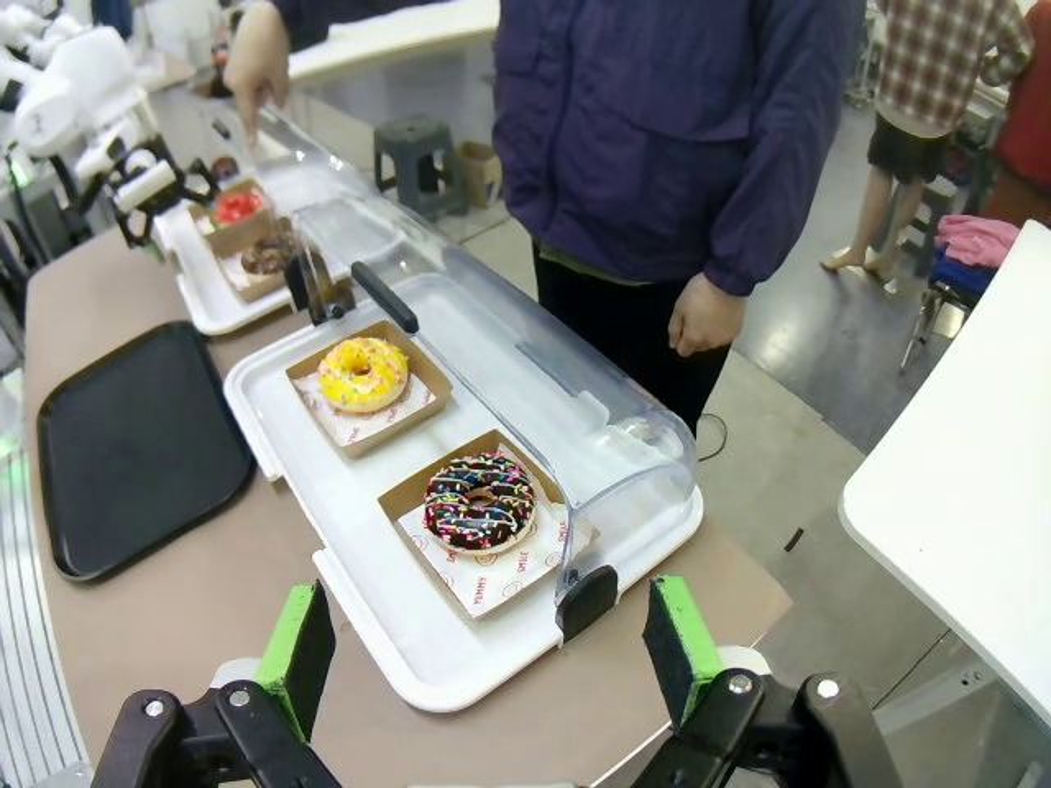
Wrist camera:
the yellow donut at <363, 373> breadth: 0.093 m
the white tray at <444, 660> depth: 0.428 m
the yellow donut at <363, 373> camera distance: 0.612 m
direct distance the yellow donut at <363, 373>–the black tray at <143, 450>: 0.275 m
